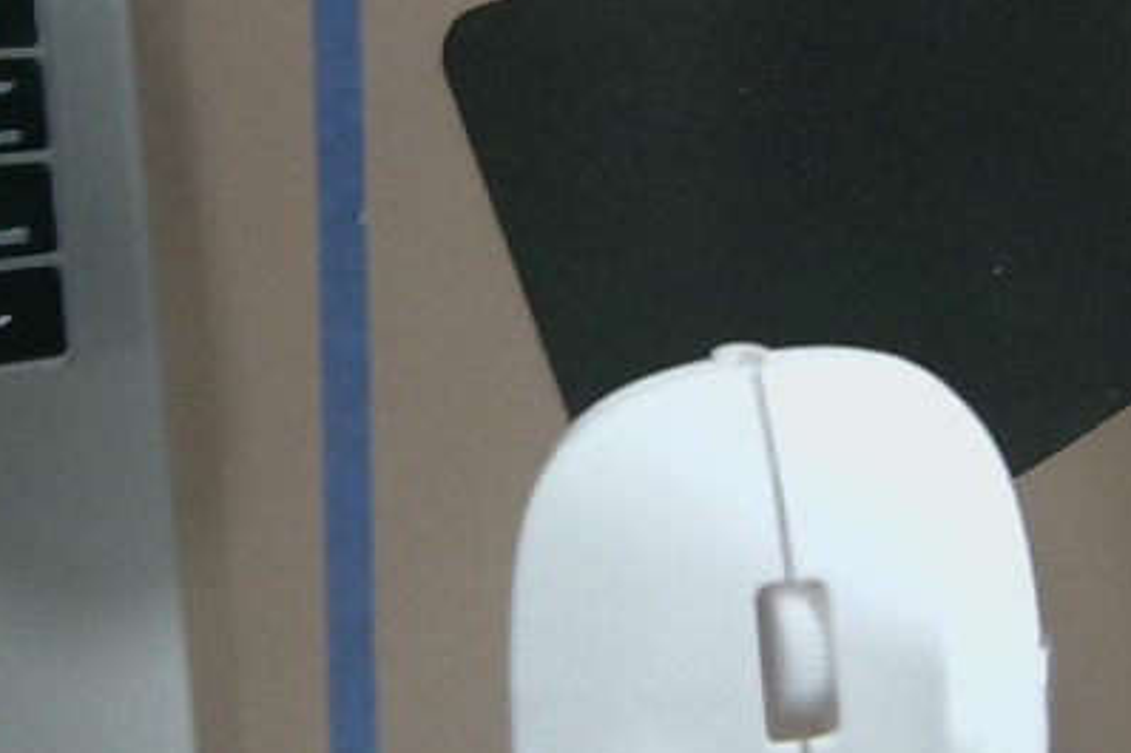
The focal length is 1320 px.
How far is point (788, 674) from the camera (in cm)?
13.7
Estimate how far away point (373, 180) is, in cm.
27.7
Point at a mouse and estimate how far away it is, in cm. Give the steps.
Location: (780, 646)
Edge pixels: (512, 602), (1038, 602)
Size in the image = 1038 − 512 = 526 px
Physical size ≈ 5.7 cm
Depth = focal length × physical size ÷ size in the image = 1320 × 5.7 ÷ 526 = 14.3 cm
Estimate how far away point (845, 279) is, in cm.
33.2
